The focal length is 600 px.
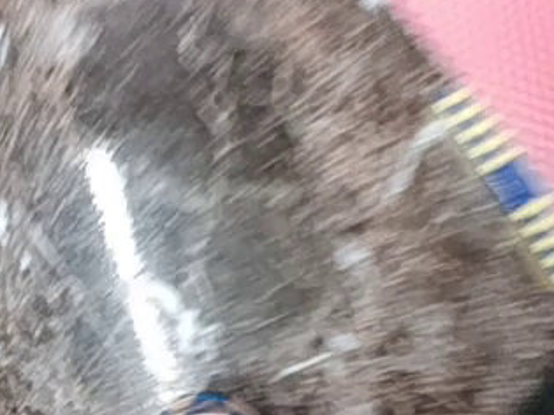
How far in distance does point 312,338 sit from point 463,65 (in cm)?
8.8

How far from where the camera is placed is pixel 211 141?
0.595 ft

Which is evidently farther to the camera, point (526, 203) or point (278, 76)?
point (278, 76)

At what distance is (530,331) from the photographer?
16.6cm

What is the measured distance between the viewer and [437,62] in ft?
0.578

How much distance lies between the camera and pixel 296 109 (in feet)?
0.589

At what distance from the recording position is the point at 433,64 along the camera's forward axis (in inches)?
6.94

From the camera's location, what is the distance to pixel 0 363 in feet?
0.602

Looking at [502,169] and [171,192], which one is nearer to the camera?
[502,169]

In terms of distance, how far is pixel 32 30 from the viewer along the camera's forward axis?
0.192m

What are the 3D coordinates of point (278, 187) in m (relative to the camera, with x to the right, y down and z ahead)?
(0.001, -0.006, 0.178)

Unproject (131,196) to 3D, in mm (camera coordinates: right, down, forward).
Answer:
(-45, -4, 183)

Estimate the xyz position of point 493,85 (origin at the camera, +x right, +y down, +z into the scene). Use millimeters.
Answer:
(52, -30, 138)

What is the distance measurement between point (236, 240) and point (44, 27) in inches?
3.94

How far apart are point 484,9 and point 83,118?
12.5 centimetres

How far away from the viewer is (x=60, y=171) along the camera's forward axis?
0.186 m

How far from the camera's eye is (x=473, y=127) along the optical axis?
154mm

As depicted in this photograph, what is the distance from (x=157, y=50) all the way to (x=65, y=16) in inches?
1.47

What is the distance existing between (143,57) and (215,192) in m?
0.051

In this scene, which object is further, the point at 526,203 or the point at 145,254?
the point at 145,254
